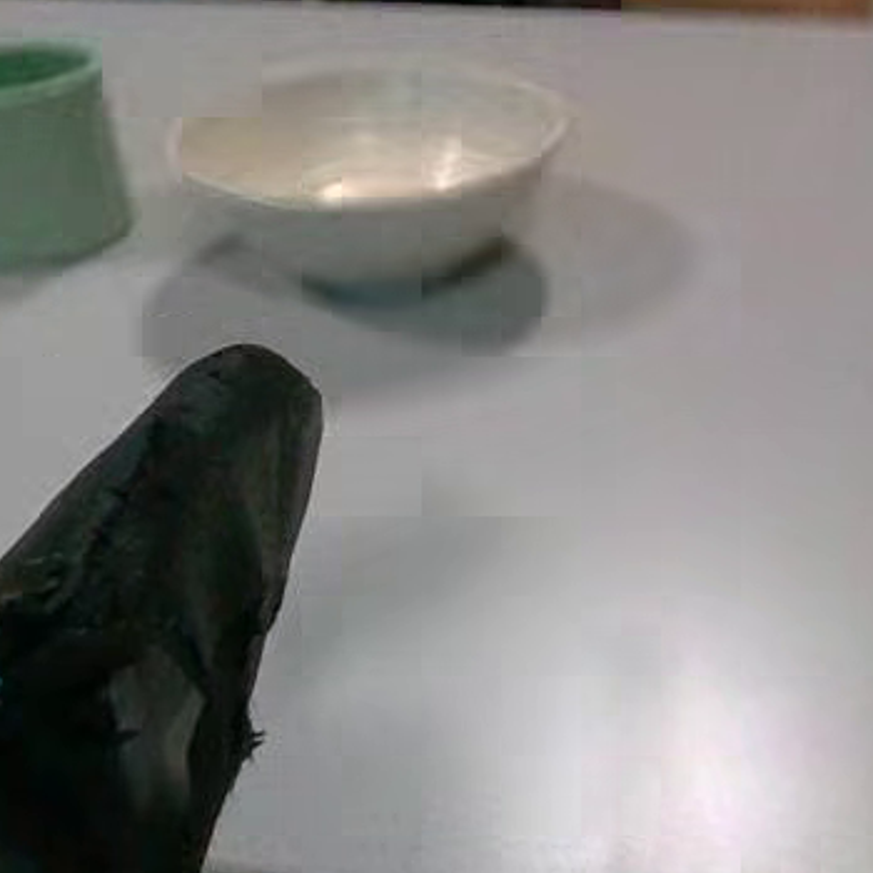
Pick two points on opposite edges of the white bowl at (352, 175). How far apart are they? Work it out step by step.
True size: about 12.2 cm
Edges: (196, 184), (545, 165)
Size in the image = sqrt((545 - 196)^2 + (184 - 165)^2) = 350 px
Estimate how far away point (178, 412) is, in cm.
8.0
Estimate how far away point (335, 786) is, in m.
0.229
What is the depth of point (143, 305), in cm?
40.9
